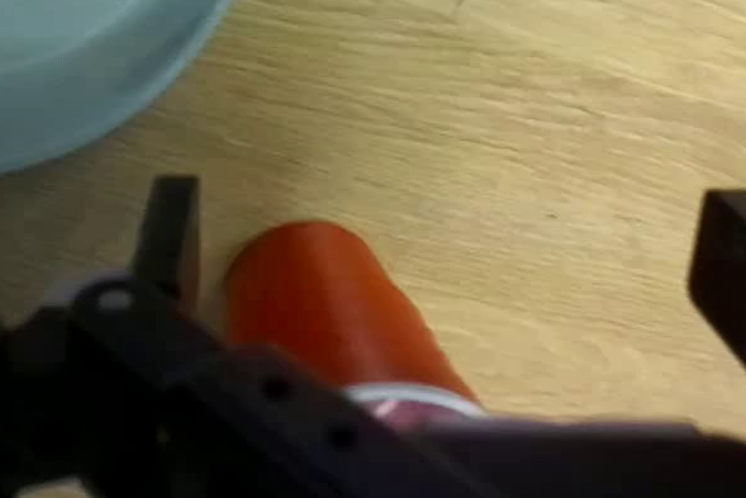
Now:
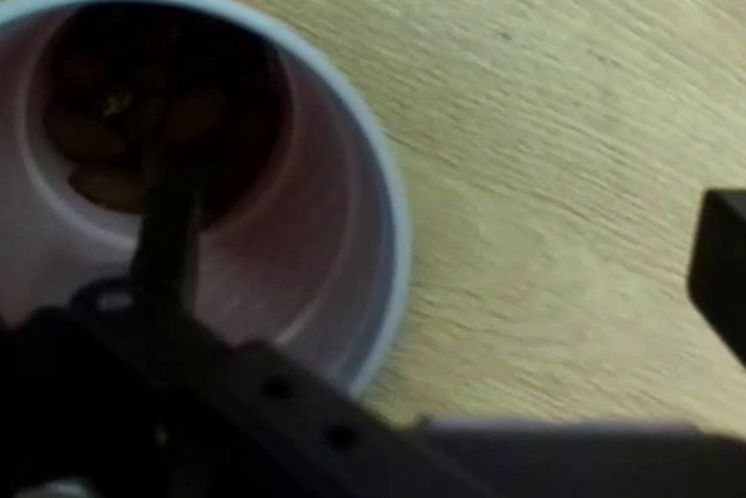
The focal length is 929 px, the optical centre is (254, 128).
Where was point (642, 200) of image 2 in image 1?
[669, 308]
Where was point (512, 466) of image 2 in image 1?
on the gripper
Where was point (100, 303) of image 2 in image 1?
on the gripper
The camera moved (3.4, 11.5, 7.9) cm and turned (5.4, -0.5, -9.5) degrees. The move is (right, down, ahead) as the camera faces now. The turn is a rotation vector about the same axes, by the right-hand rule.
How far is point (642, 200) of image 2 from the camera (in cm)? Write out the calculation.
Match in image 1: (669, 308)
Lens distortion: small
With the camera's turn undone = (669, 308) rotated by (-5.4, 0.5, 9.5) degrees = (646, 471)
Parallax in y = 471 − 200 = 271 px
Pixels from centre = 471 − 128 = 343 px
Depth = (focal length × move down − pixels from centre × move ahead) / parallax = (929 × 11.5 − 343 × 7.9) / 271 = (10683.5 − 2709.7) / 271 = 7973.8 / 271 = 29.4 cm
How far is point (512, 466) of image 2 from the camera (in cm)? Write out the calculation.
Match in image 1: it moves with the camera, so can't triangulate
Depth by eye ≈ 9.1 cm
